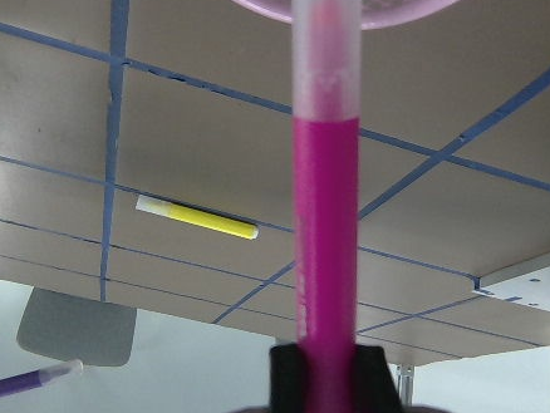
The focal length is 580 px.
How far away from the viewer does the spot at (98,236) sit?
781 millimetres, roughly.

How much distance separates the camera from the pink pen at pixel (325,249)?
Approximately 134 millimetres.

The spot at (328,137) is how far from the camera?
Around 125 millimetres.

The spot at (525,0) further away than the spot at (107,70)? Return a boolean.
False

